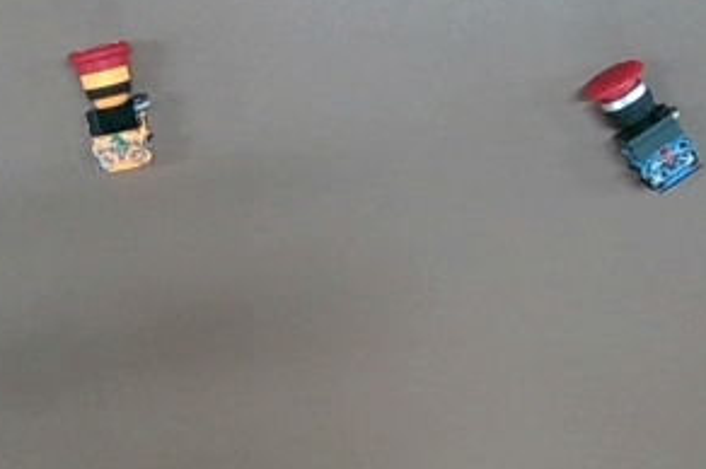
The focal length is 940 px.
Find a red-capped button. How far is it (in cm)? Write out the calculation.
Pixel: (615, 83)
Edges: (588, 96), (644, 68)
Size in pixels = √((644 − 588)² + (96 − 68)²) = 63 px
True size ≈ 3.6 cm
Depth = focal length × true size ÷ size in pixels = 940 × 3.6 ÷ 63 = 53.7 cm
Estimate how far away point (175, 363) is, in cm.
62.6
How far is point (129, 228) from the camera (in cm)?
61.0
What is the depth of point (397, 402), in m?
0.63
